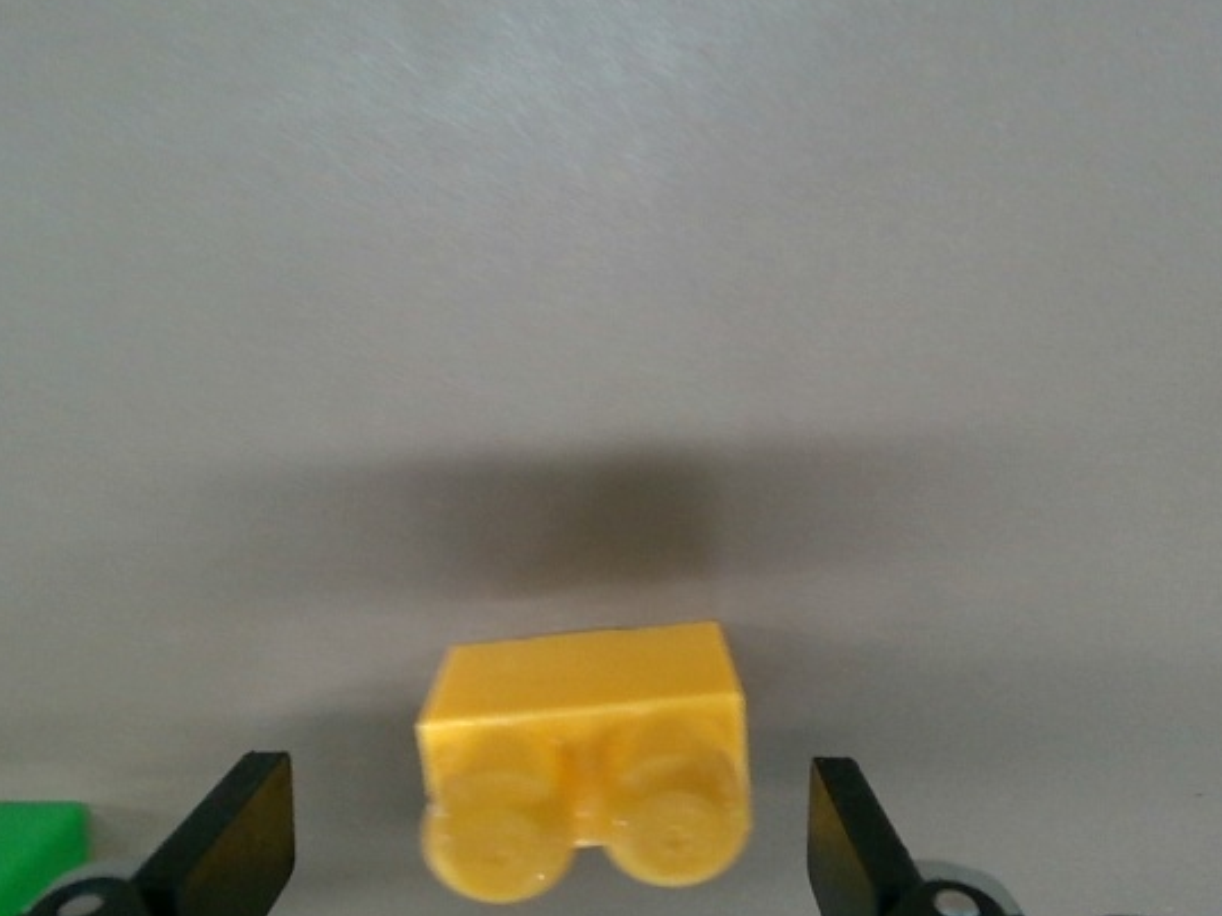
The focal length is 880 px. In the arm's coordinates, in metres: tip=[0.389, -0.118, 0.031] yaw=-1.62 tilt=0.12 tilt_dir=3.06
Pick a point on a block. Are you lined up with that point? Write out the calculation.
Block: at (586, 742)
Going straight down, the gripper lands at: (555, 777)
Error right in the image ~ 0.006 m
Error up in the image ~ 0.004 m
Image right, in the arm's axes = (cos(yaw), sin(yaw)) = (cos(-1.62), sin(-1.62)) = (-0.049, -0.999)
Image up, in the arm's axes = (-sin(yaw), cos(yaw)) = (0.999, -0.049)
Move = error right * image right + error up * image up = 0.006 * (-0.049, -0.999) + 0.004 * (0.999, -0.049) = (0.004, -0.006) m
Target = tip + move = (0.389, -0.118) + (0.004, -0.006) = (0.393, -0.124) m
Length of the move = sqrt(0.004**2 + (-0.006)**2) = 0.007 m
Lined up (within 0.02 m)? 0.007 < 0.02, so yes
